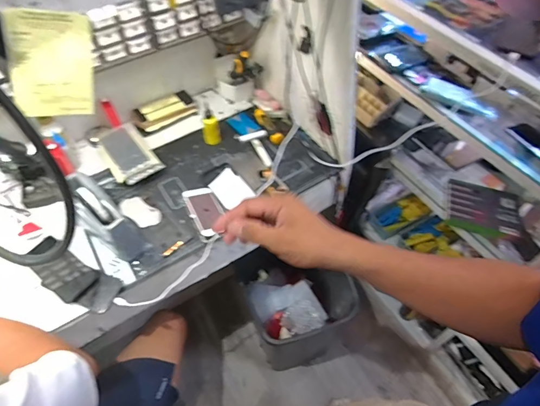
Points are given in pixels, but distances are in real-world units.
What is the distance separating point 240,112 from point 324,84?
1.045ft

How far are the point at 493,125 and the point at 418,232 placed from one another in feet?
1.64

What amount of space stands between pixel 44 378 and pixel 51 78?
17.18 inches

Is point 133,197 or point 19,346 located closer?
point 19,346

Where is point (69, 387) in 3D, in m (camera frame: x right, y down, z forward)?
(-0.305, 0.280, 0.557)

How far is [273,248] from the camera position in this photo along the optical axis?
0.39m

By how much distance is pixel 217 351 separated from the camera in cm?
141.8

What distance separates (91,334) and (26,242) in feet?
0.81

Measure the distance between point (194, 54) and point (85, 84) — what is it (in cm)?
50.7

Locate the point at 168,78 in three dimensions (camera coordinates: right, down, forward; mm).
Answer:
(-288, -355, 1045)

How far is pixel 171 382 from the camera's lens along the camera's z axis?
86.9 cm

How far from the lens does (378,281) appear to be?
0.42m

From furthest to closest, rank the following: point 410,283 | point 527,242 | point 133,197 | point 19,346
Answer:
point 527,242 → point 133,197 → point 19,346 → point 410,283

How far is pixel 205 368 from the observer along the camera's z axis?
4.650ft

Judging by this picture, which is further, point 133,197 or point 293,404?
point 293,404

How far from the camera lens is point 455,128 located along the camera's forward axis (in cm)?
89.8

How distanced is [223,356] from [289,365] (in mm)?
255

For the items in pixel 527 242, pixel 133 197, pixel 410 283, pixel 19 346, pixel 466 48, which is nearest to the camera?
pixel 410 283

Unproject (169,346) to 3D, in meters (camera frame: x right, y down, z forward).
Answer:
(-0.253, 0.362, 0.926)

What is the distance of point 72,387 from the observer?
56.4cm

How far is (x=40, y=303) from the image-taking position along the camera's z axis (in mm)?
724

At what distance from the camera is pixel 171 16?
76.6 cm

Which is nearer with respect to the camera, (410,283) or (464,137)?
(410,283)
